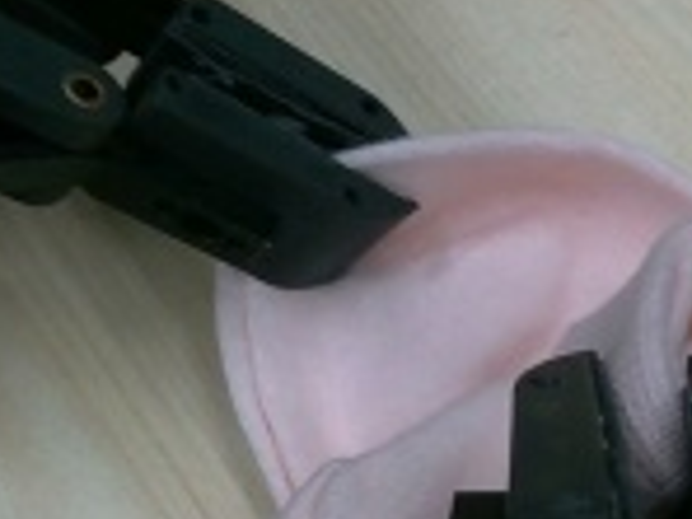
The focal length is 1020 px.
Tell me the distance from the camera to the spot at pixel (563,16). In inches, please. 7.4 in
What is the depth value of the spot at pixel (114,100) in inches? 5.2 in
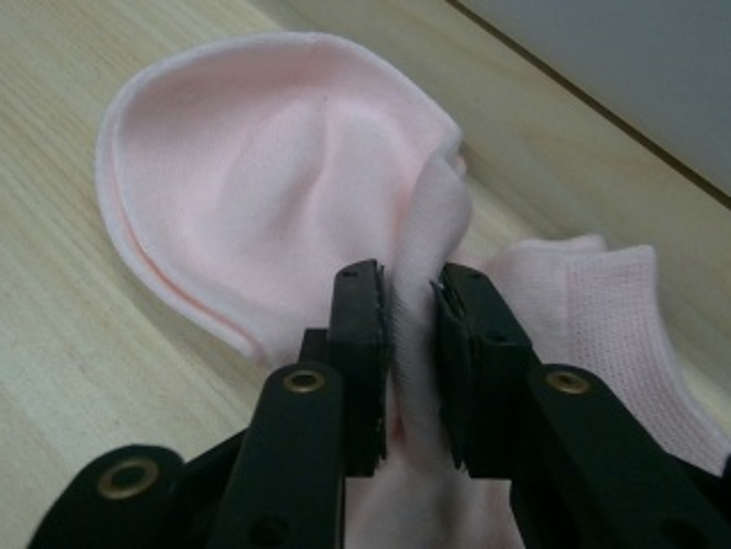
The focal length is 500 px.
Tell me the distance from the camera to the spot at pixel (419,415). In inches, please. 3.6 in
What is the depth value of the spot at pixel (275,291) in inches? 3.9 in
